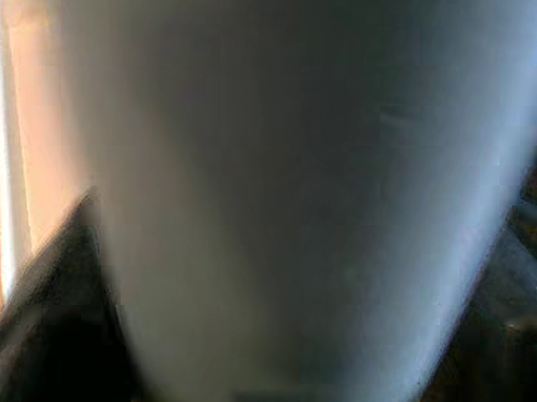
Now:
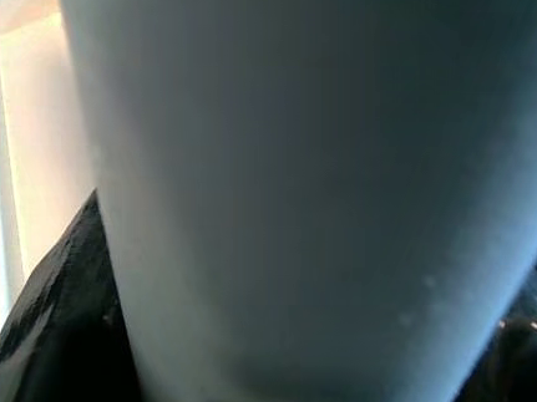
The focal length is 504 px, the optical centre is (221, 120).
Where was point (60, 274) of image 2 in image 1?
on the gripper
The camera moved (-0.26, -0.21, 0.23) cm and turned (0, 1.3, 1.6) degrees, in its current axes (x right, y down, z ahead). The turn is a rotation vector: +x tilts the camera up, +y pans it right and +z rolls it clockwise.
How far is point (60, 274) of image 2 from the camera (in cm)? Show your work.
In image 1: it moves with the camera, so can't triangulate
Depth ≈ 6.4 cm
